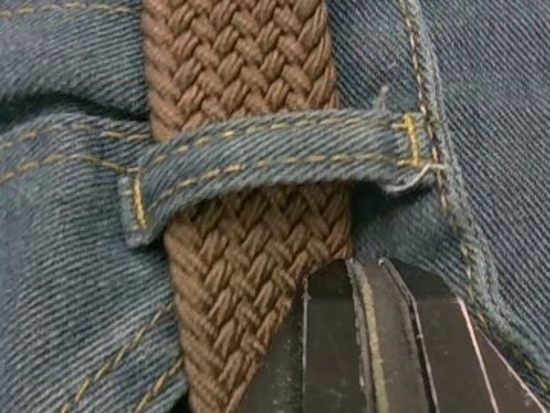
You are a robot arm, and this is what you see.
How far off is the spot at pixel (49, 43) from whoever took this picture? 4.3 in
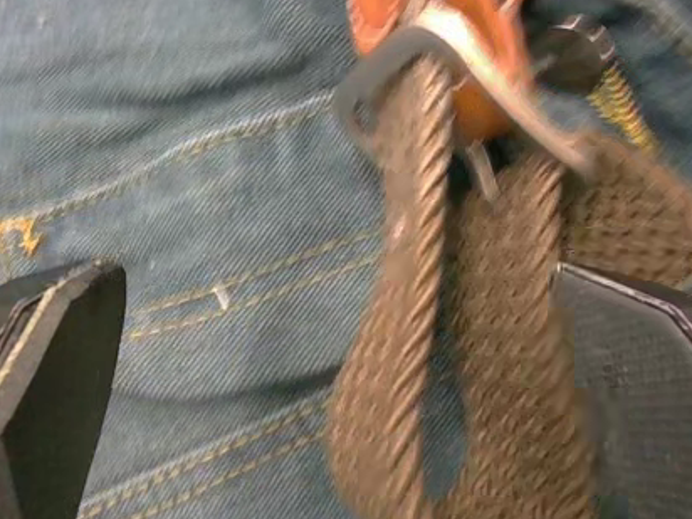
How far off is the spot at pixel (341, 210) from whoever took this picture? 5.8 in
